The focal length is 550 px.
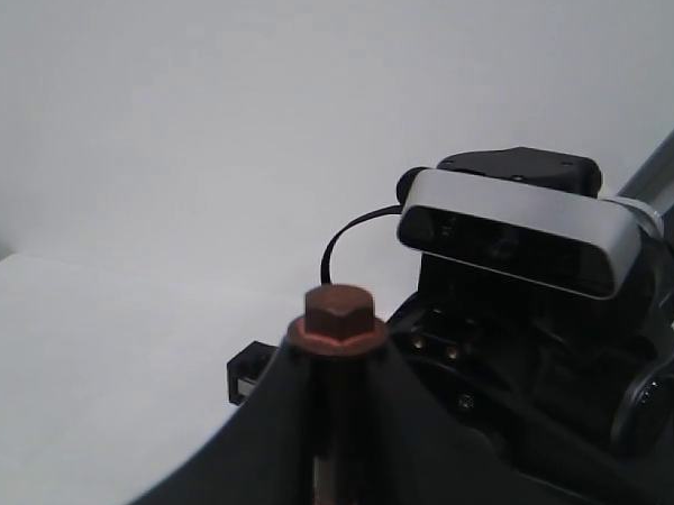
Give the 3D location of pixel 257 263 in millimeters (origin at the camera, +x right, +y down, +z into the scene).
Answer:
(-103, 14, 720)

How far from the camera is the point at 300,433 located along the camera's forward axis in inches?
3.27

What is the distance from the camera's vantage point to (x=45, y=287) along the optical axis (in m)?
0.71

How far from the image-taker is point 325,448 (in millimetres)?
100

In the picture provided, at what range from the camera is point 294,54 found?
0.61 meters

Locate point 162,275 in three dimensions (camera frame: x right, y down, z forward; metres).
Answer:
(-0.238, 0.031, 0.758)

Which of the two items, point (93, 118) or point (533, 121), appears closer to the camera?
point (533, 121)

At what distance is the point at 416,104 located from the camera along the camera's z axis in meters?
0.60

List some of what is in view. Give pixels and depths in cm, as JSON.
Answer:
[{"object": "copper bolt", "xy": [339, 327], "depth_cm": 9.5}]

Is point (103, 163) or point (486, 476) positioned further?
point (103, 163)

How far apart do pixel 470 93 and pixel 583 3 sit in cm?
13.2

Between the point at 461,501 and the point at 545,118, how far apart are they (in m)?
0.58

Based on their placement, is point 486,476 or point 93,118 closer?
point 486,476

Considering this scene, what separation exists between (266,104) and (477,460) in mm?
611

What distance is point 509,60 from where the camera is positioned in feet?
1.85

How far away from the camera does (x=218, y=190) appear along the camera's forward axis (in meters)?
0.70

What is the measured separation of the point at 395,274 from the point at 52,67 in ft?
1.65

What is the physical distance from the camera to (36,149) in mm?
737
